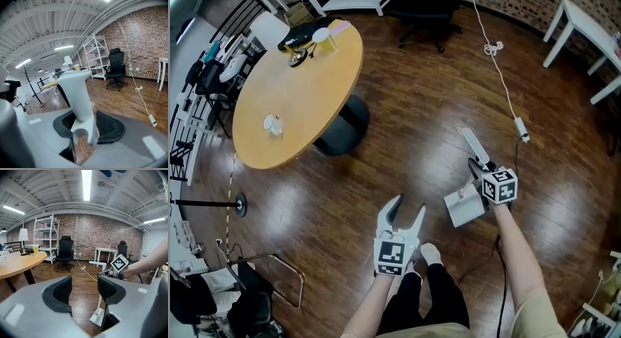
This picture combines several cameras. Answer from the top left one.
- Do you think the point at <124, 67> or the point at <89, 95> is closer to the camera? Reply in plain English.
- I'd say the point at <124, 67>.
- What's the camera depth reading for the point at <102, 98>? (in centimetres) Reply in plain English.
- It's 111 centimeters away.
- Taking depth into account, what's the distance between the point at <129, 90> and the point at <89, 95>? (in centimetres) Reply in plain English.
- Best guess: 109 centimeters.
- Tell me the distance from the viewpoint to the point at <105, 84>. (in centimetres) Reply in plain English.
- Depth: 171 centimeters.
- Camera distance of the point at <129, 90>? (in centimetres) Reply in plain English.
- It's about 95 centimeters away.
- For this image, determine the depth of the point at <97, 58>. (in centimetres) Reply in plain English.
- That's 182 centimeters.
